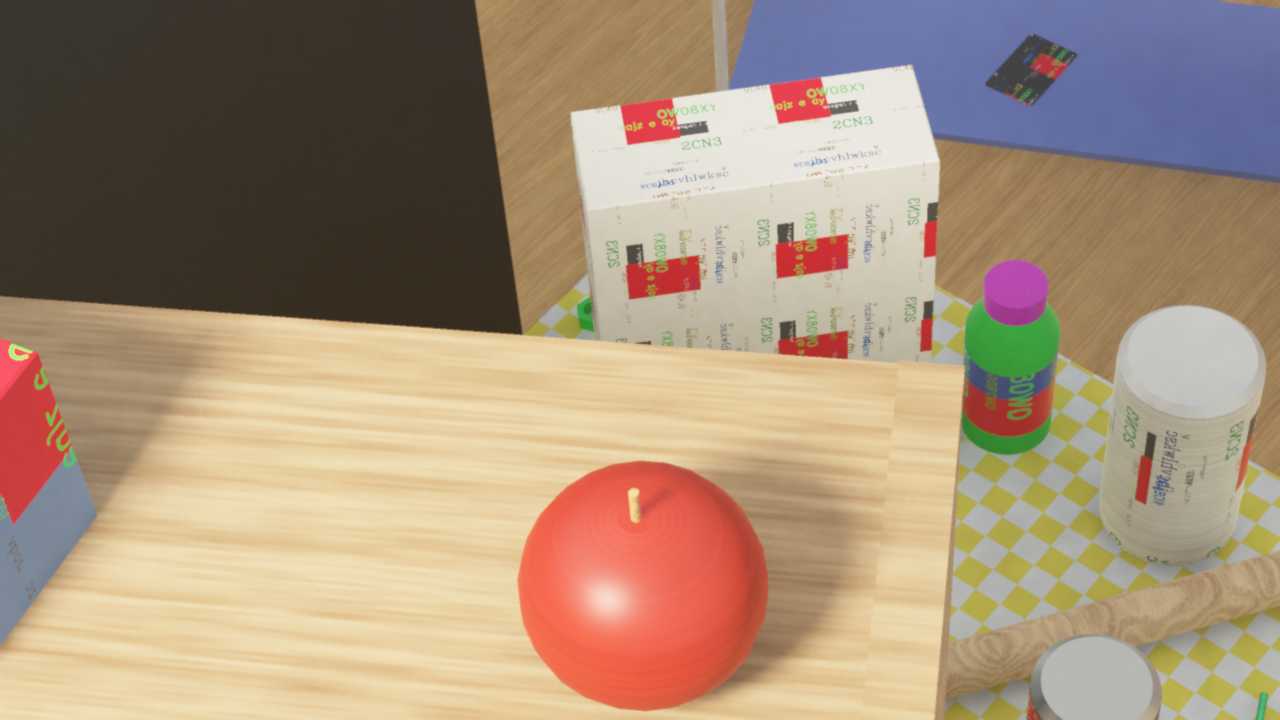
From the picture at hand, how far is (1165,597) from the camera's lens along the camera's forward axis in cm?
124.6

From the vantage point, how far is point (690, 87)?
2647 millimetres

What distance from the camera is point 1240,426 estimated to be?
3.968 ft

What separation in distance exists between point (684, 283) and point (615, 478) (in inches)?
22.65

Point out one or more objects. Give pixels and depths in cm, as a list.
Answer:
- box (765, 219): 118.9 cm
- can (1180, 433): 120.4 cm

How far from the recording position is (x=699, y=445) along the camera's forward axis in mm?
715

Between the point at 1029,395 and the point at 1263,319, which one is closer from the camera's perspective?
the point at 1029,395

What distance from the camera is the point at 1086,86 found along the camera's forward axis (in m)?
2.60

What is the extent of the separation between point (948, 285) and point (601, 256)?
51.56 inches

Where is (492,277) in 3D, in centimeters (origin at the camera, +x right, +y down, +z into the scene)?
(-9.4, -5.3, 171.8)

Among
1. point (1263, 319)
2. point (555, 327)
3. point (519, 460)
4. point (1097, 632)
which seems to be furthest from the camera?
point (1263, 319)

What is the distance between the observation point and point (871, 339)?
1.26 meters

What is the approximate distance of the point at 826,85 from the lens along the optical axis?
120.7 centimetres

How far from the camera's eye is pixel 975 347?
128.6cm

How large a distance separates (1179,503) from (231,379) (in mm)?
624

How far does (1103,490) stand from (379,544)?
0.65 metres

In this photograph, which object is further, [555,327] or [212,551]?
[555,327]

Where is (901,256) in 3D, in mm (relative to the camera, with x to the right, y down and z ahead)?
(119, -47, 1221)
